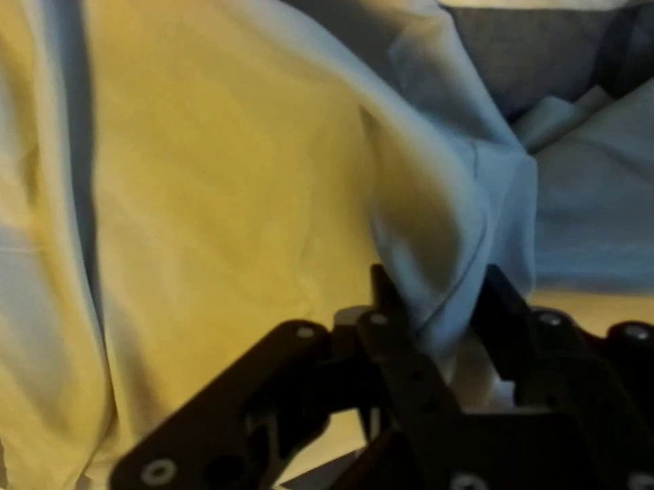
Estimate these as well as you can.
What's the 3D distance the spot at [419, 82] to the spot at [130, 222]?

6 inches

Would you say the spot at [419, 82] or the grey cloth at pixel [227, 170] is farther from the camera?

the grey cloth at pixel [227, 170]

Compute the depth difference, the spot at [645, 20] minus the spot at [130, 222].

-3 inches

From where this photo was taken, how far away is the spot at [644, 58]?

6 inches

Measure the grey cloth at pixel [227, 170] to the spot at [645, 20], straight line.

6 inches

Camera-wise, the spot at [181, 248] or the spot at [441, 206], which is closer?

the spot at [441, 206]

